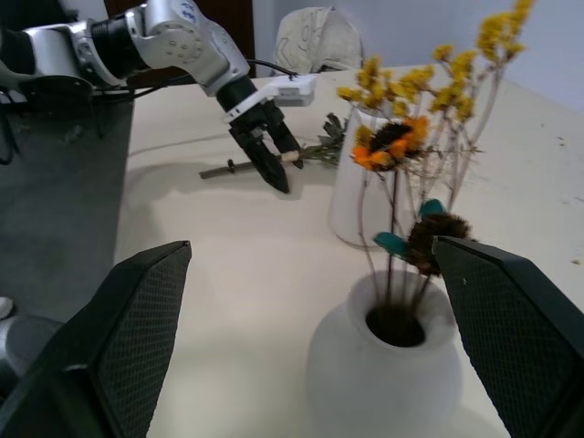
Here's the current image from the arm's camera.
Prompt: What's the camera's distance to point [43, 55]?
Response: 33 centimetres.

Prompt: What's the camera's distance to point [253, 165]?
Response: 47 centimetres.

Prompt: What's the camera's distance to point [247, 176]?
Response: 46 centimetres.

Prompt: What's the camera's distance to point [115, 41]?
Response: 35 centimetres.

